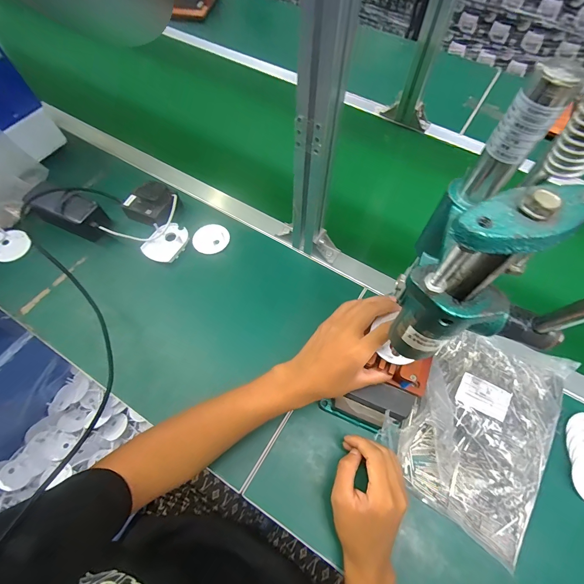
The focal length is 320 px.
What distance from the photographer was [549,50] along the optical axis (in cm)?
161.6

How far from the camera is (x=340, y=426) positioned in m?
0.415

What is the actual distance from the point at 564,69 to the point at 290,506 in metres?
2.335

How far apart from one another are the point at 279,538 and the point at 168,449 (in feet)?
0.996

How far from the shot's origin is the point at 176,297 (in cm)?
53.3

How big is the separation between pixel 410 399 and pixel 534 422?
17.2 cm

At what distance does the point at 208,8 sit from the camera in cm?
96.0

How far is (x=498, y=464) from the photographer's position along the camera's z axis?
37.8cm

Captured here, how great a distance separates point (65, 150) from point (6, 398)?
0.498 metres

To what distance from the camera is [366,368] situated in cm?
36.8

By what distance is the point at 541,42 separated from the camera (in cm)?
161.5

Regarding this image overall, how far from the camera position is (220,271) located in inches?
21.96

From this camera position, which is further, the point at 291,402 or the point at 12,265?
the point at 12,265

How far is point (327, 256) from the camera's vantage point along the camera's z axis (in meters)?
0.549

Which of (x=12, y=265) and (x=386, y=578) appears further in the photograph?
(x=12, y=265)

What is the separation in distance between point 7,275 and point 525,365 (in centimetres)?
87.3

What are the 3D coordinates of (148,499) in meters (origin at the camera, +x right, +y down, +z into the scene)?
(-0.157, 0.229, 0.346)

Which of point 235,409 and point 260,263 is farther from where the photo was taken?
point 260,263

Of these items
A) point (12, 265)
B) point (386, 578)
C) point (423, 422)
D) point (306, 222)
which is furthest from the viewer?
point (12, 265)

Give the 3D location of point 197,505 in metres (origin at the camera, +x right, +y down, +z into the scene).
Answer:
(-0.152, 0.346, 0.506)

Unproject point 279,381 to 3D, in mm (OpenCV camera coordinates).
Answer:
(-14, 105, 369)

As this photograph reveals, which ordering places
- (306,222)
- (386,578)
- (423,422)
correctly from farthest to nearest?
1. (306,222)
2. (423,422)
3. (386,578)

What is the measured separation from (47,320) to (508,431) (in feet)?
2.259
